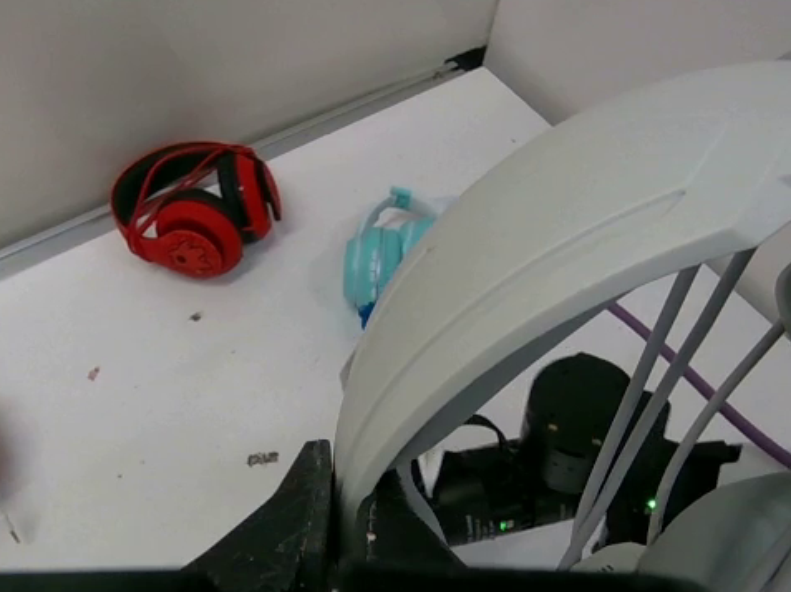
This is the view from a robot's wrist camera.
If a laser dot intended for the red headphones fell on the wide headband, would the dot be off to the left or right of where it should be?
right

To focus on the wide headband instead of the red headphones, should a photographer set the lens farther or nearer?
nearer

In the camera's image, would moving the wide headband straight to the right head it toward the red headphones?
no

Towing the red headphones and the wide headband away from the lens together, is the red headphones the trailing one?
no

